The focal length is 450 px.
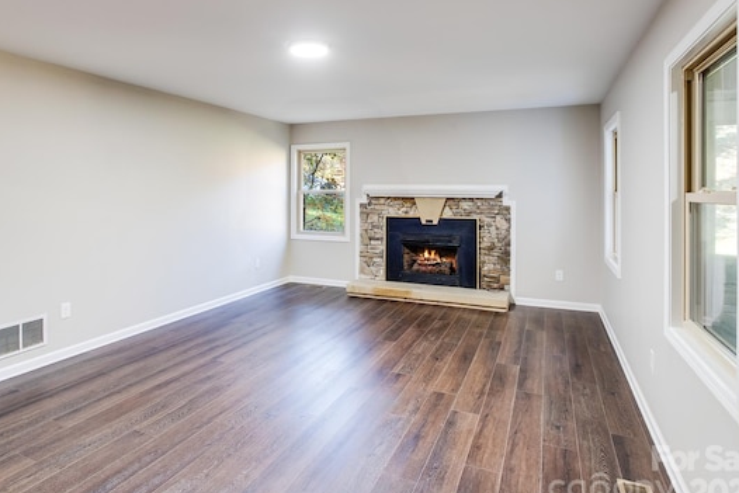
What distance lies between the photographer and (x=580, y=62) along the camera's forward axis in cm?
348

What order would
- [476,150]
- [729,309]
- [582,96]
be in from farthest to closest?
[476,150], [582,96], [729,309]

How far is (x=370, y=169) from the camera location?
6133 millimetres

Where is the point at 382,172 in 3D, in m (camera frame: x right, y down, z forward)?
(0.17, -1.02, 6.07)

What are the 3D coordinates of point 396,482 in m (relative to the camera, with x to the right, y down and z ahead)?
(0.12, 1.09, 2.14)

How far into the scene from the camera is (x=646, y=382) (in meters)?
2.79

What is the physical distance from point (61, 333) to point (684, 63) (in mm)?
4481

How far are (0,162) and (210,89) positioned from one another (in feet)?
6.08

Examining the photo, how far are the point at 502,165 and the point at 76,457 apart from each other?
194 inches

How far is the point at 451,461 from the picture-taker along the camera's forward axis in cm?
232

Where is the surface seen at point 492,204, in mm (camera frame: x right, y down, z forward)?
(1517, -530, 5634)

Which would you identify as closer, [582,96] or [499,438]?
[499,438]

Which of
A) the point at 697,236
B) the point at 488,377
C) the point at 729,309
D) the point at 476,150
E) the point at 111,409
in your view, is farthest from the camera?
the point at 476,150

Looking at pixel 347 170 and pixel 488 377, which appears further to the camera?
pixel 347 170

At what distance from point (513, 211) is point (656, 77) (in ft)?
9.91

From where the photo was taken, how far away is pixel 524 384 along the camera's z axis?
3.27m

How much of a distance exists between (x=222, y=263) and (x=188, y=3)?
11.3 feet

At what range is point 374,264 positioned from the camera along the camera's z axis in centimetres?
629

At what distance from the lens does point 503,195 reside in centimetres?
553

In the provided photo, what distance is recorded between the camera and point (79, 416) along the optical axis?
8.75 ft

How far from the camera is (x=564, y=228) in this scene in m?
5.32

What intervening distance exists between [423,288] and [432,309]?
49 centimetres

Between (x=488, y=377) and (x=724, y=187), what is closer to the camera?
(x=724, y=187)
